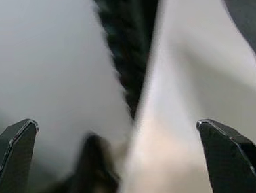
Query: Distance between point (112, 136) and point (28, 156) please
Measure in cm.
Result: approx. 71.2 cm
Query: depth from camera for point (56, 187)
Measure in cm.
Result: approx. 83.8 cm
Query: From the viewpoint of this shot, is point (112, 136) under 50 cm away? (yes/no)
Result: no
